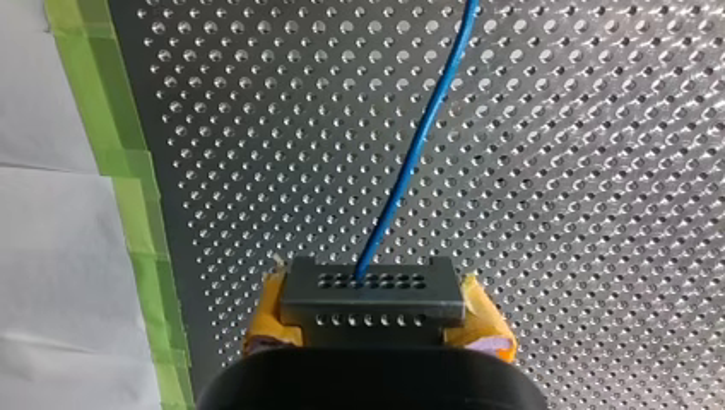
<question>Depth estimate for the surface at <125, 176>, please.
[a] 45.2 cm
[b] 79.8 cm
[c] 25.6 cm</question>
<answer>[a]</answer>
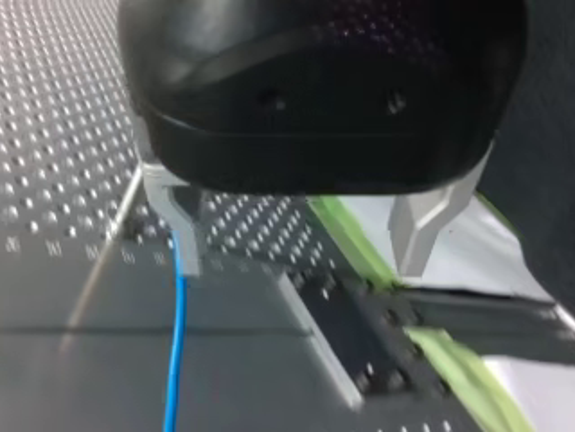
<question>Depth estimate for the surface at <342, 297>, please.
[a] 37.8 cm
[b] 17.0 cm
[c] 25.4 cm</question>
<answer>[a]</answer>
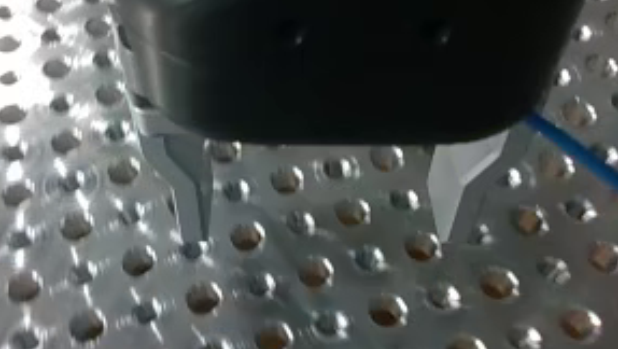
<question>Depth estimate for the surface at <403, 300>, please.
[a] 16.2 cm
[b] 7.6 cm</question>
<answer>[a]</answer>
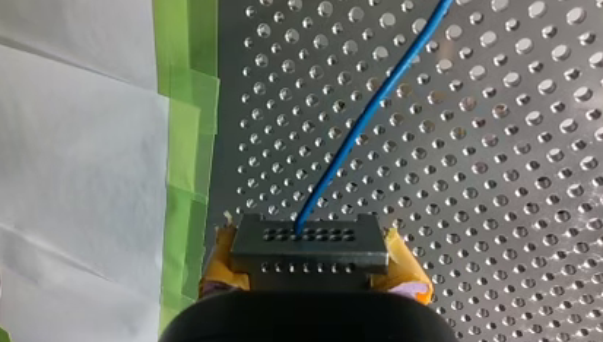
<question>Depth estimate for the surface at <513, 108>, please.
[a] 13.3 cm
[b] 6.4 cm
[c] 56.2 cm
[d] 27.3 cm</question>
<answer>[d]</answer>
